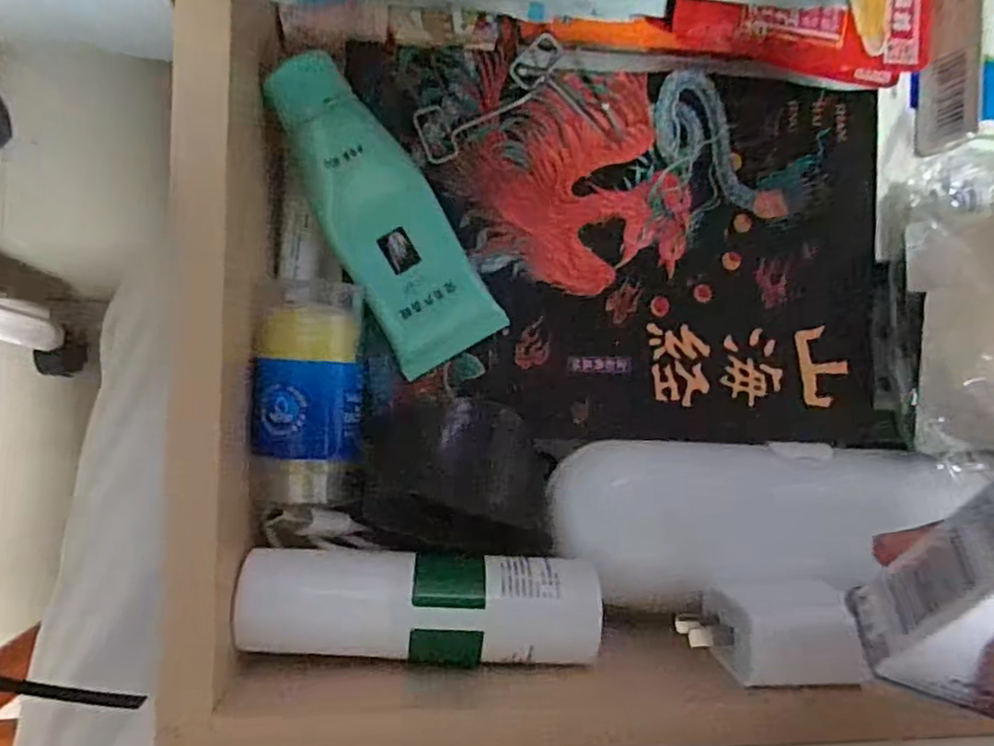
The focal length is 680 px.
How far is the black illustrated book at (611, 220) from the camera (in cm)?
27.4
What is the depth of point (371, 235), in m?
0.24
